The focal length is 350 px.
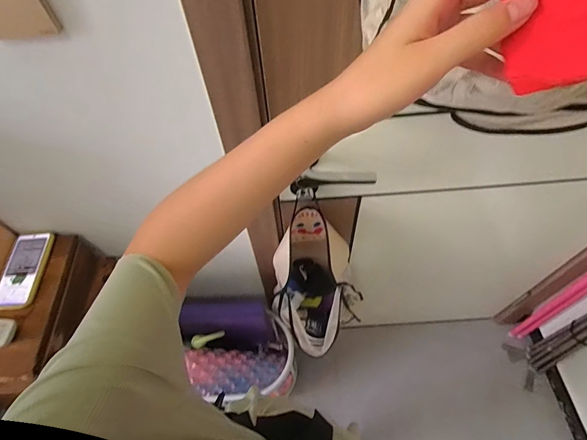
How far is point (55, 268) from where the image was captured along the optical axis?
73.9 cm

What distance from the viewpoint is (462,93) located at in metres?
0.35

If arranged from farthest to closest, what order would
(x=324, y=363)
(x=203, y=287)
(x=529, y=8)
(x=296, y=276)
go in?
(x=324, y=363) > (x=203, y=287) > (x=296, y=276) > (x=529, y=8)

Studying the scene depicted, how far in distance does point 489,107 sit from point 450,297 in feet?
4.20

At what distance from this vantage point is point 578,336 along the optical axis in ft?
3.71

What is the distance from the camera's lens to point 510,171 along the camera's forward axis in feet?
4.58

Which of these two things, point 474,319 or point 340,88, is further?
point 474,319

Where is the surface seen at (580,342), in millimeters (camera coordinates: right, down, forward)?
(887, 381, 1113)

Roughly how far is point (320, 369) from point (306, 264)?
2.145 ft

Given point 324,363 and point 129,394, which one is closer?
point 129,394

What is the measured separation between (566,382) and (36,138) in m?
1.85

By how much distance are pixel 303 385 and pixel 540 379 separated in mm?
869

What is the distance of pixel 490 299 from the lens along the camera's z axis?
1474 millimetres

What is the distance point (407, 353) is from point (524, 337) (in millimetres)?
441

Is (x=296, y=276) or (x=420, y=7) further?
(x=296, y=276)

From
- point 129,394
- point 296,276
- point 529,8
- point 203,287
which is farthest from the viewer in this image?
point 203,287

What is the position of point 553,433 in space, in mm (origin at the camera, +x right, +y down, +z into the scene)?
(891, 734, 1232)

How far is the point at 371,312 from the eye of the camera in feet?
4.74

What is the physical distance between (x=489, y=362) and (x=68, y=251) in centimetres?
150.4

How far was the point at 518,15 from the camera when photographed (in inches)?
6.78

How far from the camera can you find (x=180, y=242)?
31.2cm

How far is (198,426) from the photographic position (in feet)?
0.96

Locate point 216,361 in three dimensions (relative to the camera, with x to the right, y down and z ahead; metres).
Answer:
(-0.208, 0.380, 0.937)
